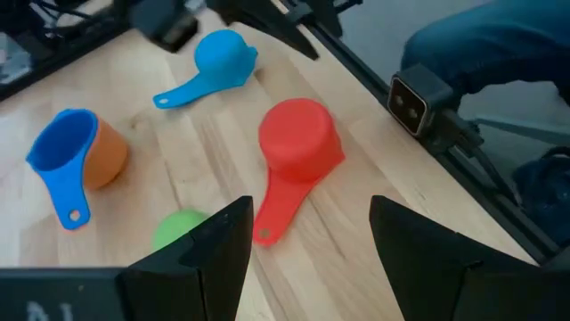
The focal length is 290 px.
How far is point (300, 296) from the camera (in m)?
0.232
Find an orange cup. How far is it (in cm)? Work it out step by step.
Position in the image: (112, 156)
Opposite edges: (100, 188), (114, 129)
Size in pixels = sqrt((114 - 100)^2 + (188 - 129)^2) = 61 px
Physical size ≈ 6.9 cm
Depth = focal length * physical size / size in pixels = 290 * 6.9 / 61 = 32.8 cm
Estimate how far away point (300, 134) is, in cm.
24.8
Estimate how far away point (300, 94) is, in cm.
33.1
